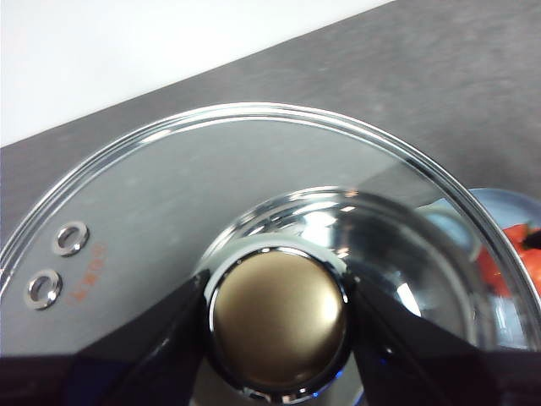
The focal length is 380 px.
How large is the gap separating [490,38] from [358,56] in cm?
25.9

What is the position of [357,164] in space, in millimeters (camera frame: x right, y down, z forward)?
(41, -20, 194)

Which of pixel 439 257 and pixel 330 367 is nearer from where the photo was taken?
pixel 330 367

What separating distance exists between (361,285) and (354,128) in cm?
10.8

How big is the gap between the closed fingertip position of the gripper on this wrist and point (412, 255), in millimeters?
79

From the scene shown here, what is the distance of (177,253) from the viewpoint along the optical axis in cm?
18.4

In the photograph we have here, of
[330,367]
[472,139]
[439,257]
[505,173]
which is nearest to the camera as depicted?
[330,367]

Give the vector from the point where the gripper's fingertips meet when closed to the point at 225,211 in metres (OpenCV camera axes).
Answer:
(-0.026, -0.023, 0.059)

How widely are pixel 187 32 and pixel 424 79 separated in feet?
1.420

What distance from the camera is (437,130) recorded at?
609 millimetres

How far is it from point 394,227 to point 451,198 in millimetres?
29

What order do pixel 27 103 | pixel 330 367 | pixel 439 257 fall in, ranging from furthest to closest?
pixel 27 103, pixel 439 257, pixel 330 367

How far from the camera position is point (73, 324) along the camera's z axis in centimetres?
17.5

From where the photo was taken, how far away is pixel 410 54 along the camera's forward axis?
74.4 centimetres

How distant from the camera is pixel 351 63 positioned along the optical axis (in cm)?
74.6

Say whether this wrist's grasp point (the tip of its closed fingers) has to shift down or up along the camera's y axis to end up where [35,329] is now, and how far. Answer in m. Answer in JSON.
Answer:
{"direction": "down", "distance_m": 0.030}

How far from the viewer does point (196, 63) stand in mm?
734

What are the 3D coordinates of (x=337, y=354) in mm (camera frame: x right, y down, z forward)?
(16, 40, 103)

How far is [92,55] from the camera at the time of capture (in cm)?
63.8

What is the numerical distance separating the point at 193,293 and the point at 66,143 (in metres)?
0.681

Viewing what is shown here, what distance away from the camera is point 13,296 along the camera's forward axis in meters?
0.178

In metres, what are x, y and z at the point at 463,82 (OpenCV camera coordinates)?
(0.327, -0.212, 0.677)

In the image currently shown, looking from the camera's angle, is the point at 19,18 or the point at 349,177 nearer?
the point at 349,177

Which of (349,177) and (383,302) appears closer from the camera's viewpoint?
(383,302)

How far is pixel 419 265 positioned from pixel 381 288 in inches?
0.81

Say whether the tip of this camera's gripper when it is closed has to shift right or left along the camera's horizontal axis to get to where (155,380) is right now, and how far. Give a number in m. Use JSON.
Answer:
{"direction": "left", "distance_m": 0.026}

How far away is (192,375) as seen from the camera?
10.6cm
